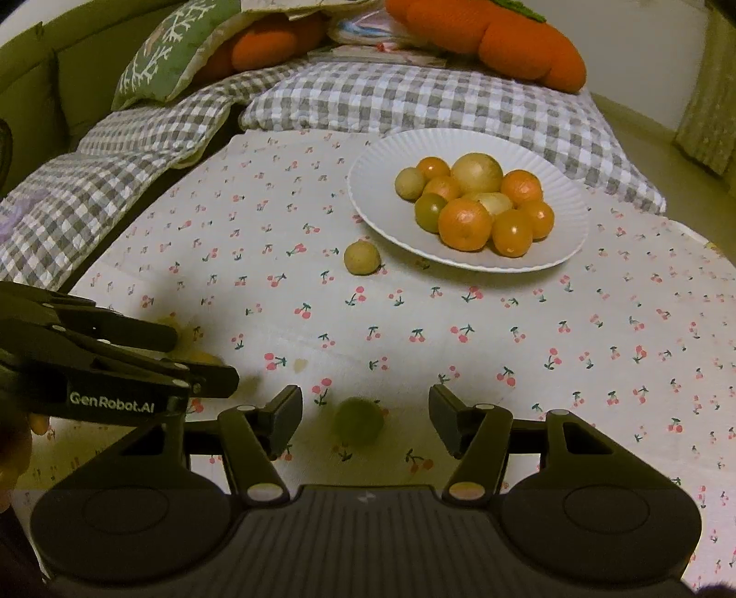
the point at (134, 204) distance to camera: 36.4 cm
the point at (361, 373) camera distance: 22.0 cm
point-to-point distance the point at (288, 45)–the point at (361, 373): 65.1 cm
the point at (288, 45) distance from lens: 50.8 cm
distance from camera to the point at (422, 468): 18.2 cm
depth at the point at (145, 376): 10.5 cm
